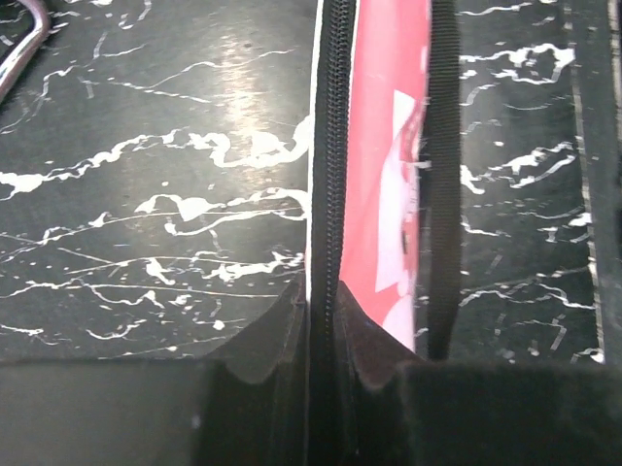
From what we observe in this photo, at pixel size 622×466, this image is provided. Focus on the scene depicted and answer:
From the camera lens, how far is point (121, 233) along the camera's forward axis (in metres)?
0.276

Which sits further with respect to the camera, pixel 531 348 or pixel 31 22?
pixel 531 348

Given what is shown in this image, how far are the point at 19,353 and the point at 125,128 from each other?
0.560 feet

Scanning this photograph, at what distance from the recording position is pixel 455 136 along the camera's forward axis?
262 millimetres

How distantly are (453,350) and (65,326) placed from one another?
26.4 cm

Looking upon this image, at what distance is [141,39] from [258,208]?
0.124 meters

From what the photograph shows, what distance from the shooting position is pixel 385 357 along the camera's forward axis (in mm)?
80

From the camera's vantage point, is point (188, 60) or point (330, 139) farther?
point (188, 60)

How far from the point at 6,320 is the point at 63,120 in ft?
0.459

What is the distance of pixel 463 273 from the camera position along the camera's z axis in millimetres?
278

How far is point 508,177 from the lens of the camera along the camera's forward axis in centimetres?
26.9

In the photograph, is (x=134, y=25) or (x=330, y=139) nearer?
(x=330, y=139)

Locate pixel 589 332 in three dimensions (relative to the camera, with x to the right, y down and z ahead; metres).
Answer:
(0.195, 0.069, 0.285)

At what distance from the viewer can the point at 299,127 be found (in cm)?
26.5

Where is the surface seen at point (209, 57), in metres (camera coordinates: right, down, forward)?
(-0.062, -0.107, 0.259)

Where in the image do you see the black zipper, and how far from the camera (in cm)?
[330,146], 12.0 cm

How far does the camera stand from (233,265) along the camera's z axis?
0.279 metres

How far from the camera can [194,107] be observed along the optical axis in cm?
26.4
